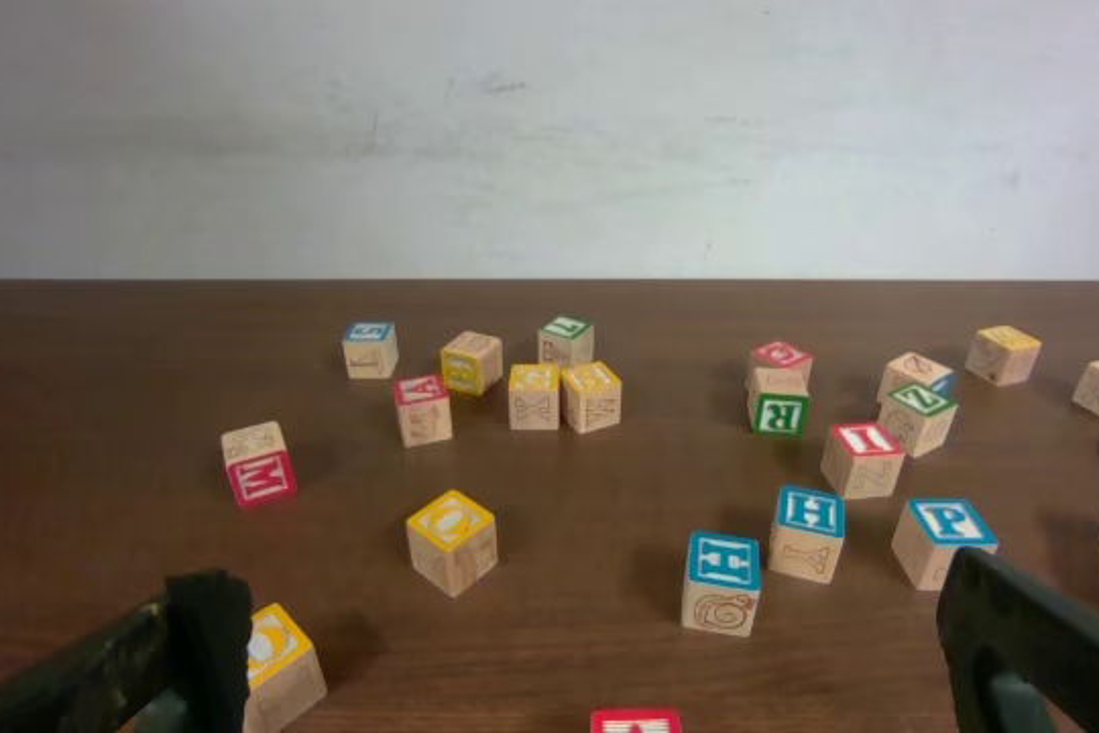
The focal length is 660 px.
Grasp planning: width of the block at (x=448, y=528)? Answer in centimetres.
4.2
